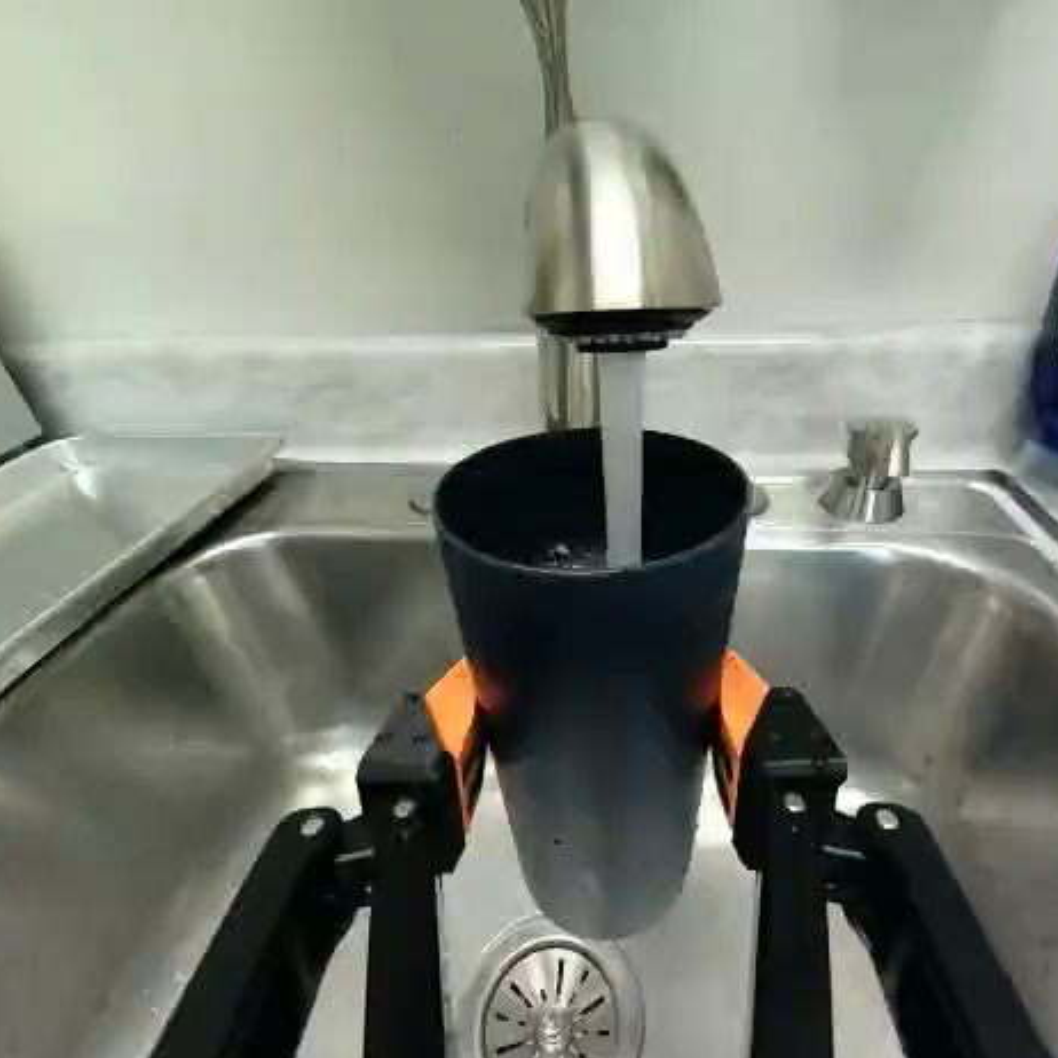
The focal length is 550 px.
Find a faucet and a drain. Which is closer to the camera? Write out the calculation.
Faucet: at (626, 280), depth ≈ 12.8 cm
Drain: at (555, 1006), depth ≈ 35.3 cm
Depths: 12.8 < 35.3
Closer: faucet
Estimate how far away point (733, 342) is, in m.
0.413
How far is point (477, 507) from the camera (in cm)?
15.6
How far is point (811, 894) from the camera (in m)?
0.105
